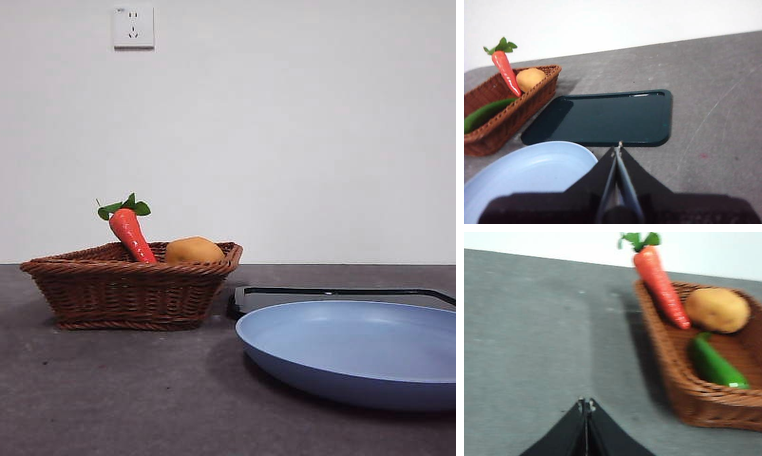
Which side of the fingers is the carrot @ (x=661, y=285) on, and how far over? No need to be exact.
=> Right by 11 cm.
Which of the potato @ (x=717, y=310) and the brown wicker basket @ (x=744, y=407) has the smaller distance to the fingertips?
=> The brown wicker basket.
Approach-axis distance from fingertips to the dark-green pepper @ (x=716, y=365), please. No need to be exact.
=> ~19 cm.
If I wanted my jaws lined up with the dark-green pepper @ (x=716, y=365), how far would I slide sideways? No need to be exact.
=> Right by 14 cm.
